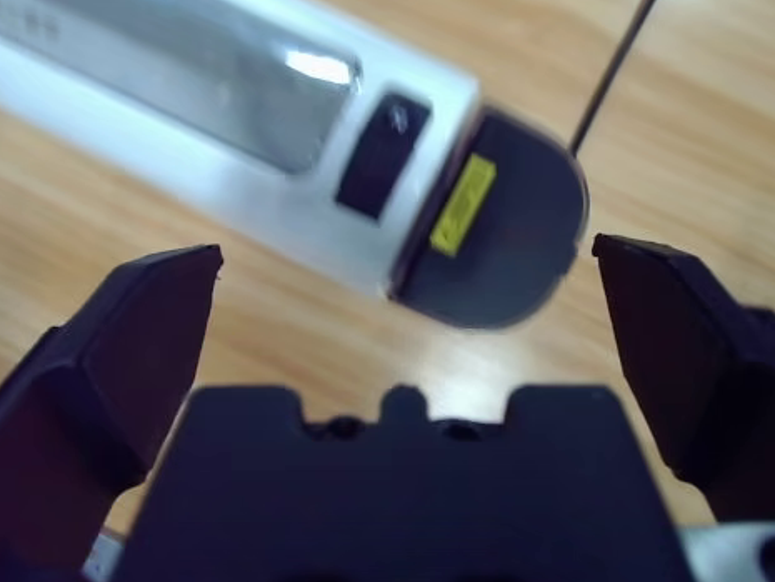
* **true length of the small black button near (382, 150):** 44mm
